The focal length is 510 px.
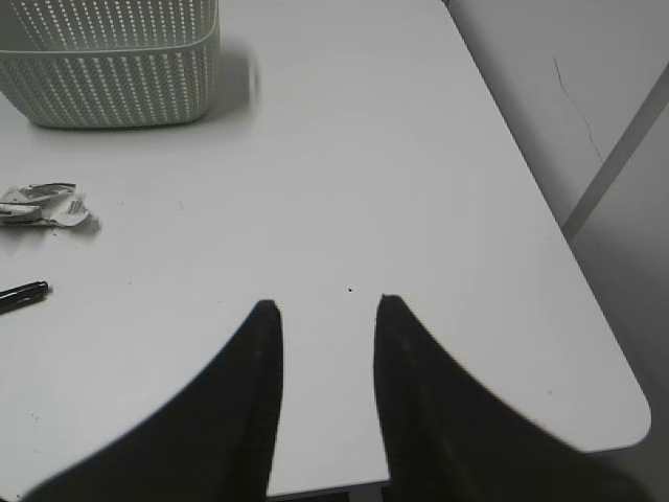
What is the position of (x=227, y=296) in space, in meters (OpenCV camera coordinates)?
(-0.082, 0.048, 0.382)

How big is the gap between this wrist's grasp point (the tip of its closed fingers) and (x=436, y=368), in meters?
0.04

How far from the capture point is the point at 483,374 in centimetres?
35.5

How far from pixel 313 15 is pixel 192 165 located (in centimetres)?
27.9

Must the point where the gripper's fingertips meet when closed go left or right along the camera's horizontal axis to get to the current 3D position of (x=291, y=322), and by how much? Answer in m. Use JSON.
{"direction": "left", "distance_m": 0.033}

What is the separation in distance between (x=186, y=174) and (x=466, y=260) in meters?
0.25

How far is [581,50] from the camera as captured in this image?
43.3 centimetres

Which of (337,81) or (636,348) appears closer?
(636,348)

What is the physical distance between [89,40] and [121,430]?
417 millimetres

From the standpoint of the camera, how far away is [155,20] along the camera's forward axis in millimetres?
544

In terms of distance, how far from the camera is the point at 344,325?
1.219 ft

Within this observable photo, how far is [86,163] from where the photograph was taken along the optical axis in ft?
1.50

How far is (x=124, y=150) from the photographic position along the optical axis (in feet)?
1.55

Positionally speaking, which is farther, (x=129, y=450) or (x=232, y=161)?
(x=232, y=161)

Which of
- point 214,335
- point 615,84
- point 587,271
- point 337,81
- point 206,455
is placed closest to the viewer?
point 206,455

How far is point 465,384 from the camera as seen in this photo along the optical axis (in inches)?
3.27

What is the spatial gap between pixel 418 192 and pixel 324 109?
0.14 metres

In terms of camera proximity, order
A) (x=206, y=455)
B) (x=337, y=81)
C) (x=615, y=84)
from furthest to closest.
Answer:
1. (x=337, y=81)
2. (x=615, y=84)
3. (x=206, y=455)

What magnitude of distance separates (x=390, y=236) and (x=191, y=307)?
0.543ft

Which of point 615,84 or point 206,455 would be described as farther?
point 615,84

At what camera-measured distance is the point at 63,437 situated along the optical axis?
31.8 cm

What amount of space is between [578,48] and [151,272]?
39.5 cm

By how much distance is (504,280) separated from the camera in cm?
40.2

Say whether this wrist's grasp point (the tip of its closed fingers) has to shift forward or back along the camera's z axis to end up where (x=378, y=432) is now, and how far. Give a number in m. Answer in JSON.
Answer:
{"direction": "forward", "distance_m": 0.207}

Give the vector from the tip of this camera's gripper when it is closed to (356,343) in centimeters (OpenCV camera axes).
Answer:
(1.5, 5.4, 24.3)

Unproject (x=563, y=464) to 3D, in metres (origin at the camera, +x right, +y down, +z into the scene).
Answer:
(0.027, 0.027, 0.061)

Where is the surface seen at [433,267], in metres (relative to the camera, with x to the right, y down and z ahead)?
(0.076, 0.028, 0.407)
